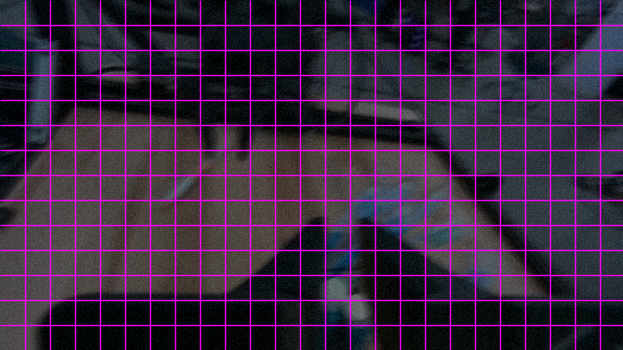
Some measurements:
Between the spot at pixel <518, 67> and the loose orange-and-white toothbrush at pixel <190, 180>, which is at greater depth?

The spot at pixel <518, 67>

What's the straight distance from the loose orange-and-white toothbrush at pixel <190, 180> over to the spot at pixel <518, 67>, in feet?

15.7 feet

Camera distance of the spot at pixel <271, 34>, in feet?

1.0 feet

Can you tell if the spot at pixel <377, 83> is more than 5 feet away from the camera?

Yes

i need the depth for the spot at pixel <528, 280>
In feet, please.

1.6 feet

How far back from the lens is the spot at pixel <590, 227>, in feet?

7.7 feet

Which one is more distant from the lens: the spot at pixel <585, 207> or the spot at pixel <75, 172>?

The spot at pixel <585, 207>

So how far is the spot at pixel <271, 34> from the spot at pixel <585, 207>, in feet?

10.6 feet

